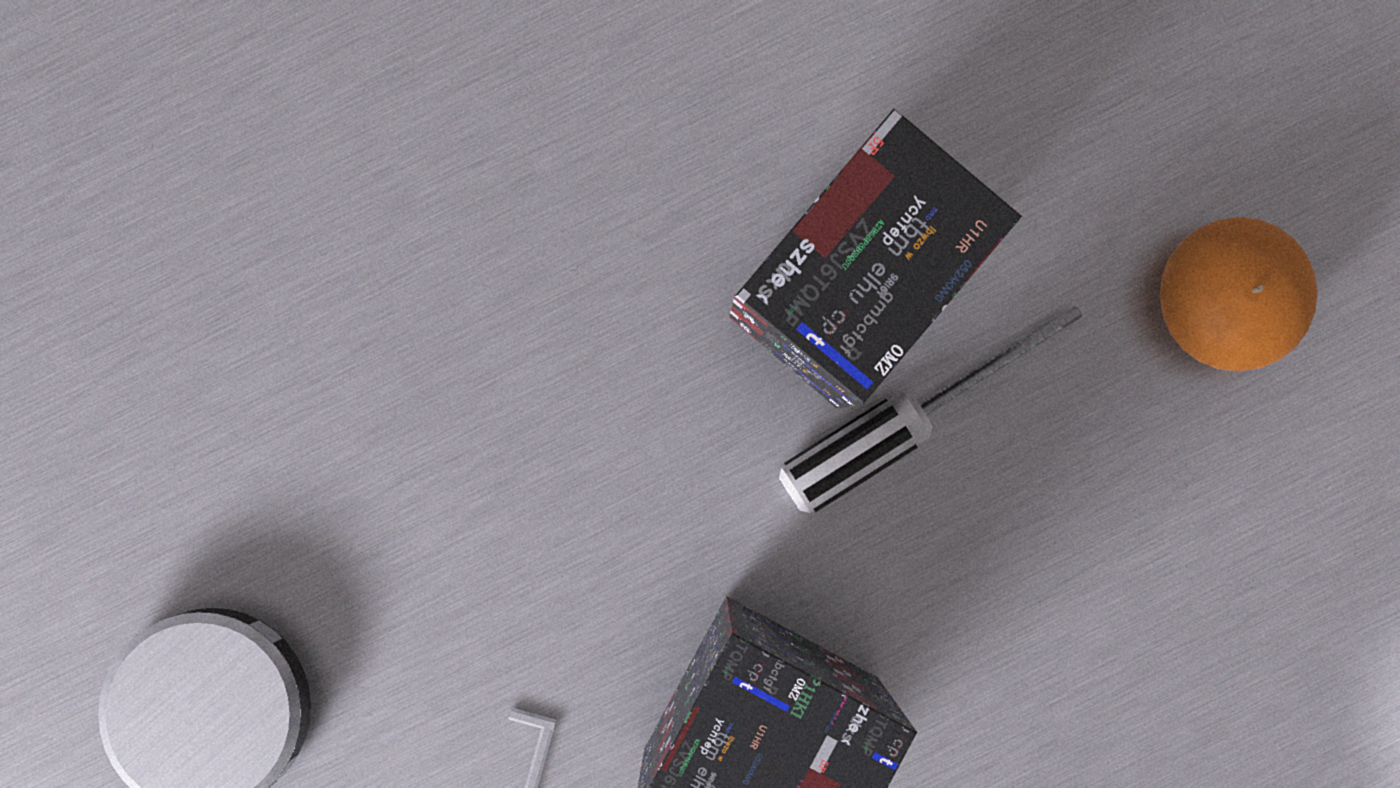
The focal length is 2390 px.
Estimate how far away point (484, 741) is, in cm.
103.4
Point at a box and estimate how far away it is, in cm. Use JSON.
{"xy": [872, 263], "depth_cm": 86.8}
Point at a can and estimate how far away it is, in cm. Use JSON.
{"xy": [205, 703], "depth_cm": 99.9}
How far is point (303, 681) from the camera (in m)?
1.020
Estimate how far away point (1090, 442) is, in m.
1.035
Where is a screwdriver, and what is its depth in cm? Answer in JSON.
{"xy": [887, 432], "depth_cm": 101.2}
